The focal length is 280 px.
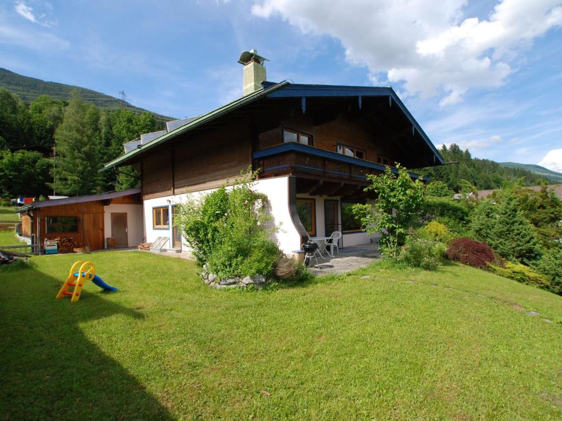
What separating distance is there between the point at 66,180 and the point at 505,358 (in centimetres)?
4313

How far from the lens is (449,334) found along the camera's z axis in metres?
4.12

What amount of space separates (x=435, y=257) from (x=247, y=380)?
8.35 metres

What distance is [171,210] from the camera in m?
13.8

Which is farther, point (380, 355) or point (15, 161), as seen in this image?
point (15, 161)

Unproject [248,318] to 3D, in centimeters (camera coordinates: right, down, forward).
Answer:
(-54, 180, 467)

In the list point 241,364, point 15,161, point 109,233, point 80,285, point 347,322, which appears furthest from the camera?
point 15,161

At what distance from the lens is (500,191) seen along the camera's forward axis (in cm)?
1647

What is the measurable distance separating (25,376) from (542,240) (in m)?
19.1

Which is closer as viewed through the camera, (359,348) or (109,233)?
(359,348)

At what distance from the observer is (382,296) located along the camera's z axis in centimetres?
573

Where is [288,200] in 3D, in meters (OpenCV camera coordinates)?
(0.22, -0.29, 8.46)

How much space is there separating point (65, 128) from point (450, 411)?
145 ft

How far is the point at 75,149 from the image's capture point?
1336 inches

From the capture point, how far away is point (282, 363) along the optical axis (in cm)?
328

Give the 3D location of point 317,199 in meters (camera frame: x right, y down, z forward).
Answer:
(1.52, -0.45, 11.72)

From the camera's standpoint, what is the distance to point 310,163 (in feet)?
30.1

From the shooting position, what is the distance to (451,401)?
2695 mm

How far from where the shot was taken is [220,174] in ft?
36.0

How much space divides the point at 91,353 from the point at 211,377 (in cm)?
163

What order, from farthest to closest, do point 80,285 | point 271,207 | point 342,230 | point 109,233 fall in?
point 109,233 > point 342,230 > point 271,207 > point 80,285

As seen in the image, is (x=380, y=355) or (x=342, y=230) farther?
(x=342, y=230)

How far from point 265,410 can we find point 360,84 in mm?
10893
